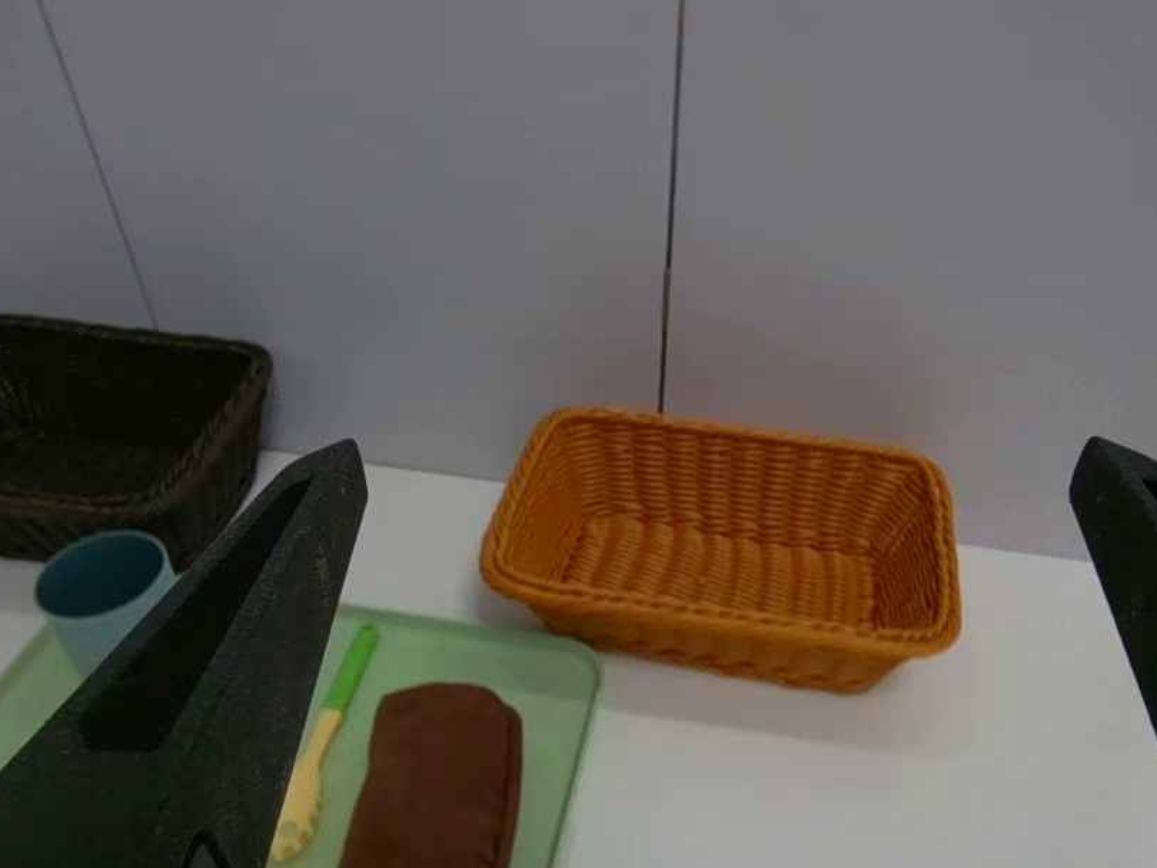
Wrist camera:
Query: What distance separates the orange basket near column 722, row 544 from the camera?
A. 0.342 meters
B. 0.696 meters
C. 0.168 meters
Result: B
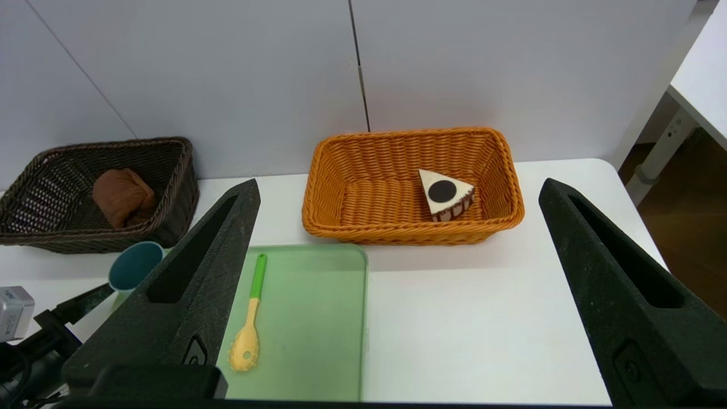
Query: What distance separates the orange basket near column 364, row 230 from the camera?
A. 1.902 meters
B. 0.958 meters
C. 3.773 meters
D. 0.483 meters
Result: D
